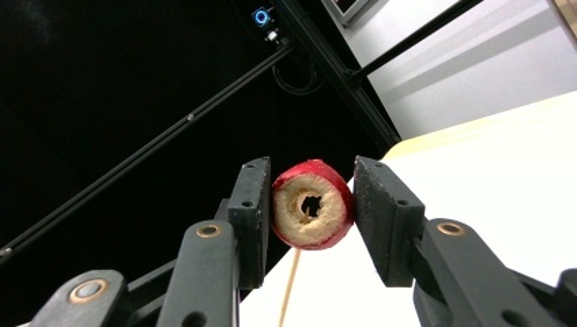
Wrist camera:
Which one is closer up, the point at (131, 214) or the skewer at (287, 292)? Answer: The skewer at (287, 292)
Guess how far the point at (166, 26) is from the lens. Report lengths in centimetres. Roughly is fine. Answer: 125 cm
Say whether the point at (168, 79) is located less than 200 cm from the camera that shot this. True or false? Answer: True
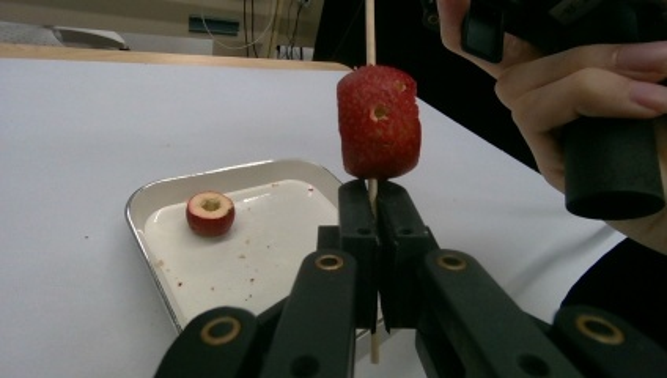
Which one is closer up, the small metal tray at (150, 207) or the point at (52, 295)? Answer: The point at (52, 295)
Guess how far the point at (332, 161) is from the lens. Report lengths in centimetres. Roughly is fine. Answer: 34 cm
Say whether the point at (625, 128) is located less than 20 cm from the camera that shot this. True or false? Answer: True
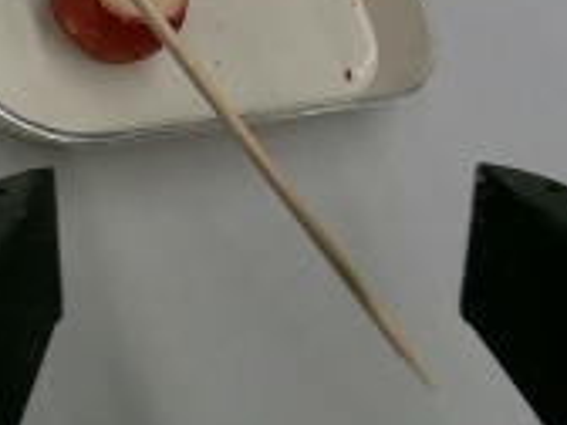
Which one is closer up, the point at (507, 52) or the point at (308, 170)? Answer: The point at (308, 170)
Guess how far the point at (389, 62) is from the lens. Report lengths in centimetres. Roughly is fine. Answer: 23 cm
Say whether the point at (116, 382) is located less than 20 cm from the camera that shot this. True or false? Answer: True
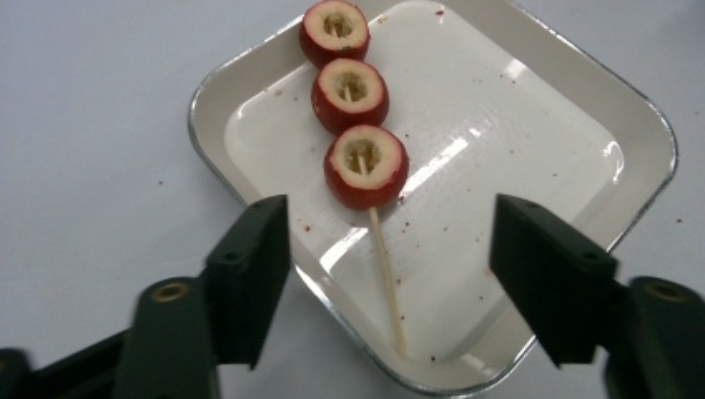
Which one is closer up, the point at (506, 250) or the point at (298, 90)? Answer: The point at (506, 250)
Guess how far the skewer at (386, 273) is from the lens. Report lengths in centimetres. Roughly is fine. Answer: 13 cm
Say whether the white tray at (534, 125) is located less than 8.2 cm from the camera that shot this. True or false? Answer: False
